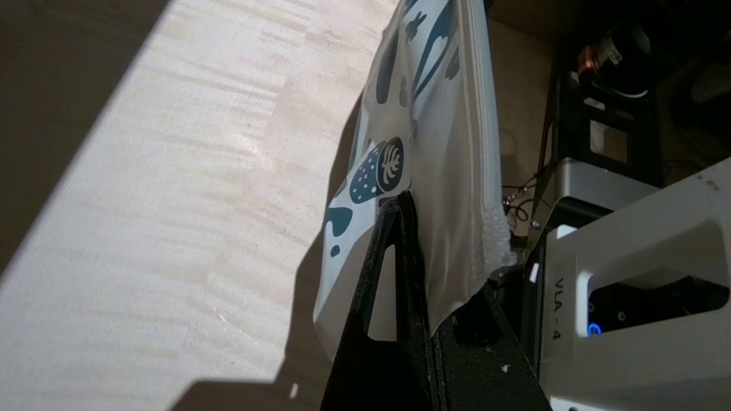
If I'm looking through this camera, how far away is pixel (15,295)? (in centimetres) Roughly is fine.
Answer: approx. 19 cm
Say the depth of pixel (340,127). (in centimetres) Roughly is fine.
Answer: approx. 27 cm
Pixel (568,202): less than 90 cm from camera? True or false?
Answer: true
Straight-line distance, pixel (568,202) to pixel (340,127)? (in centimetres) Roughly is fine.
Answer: approx. 33 cm
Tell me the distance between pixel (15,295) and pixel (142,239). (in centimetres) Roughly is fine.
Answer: approx. 5 cm
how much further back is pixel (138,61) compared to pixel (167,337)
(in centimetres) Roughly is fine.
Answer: approx. 5 cm
